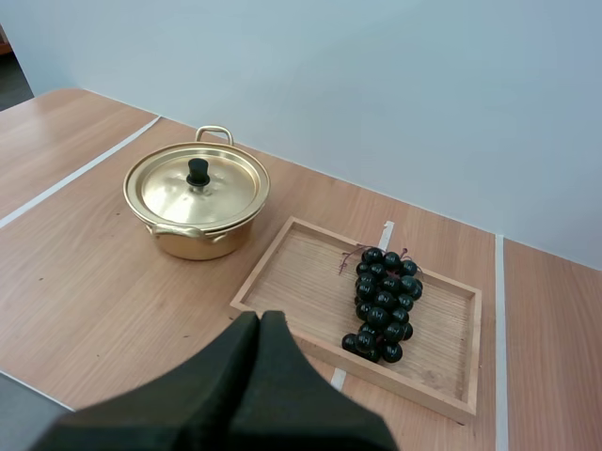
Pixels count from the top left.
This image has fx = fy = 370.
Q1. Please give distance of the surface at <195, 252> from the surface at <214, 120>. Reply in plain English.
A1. roughly 29.8 cm

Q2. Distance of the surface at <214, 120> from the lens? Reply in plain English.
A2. It's 62.8 cm away.

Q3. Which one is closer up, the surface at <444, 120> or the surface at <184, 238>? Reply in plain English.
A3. Should be the surface at <184, 238>.

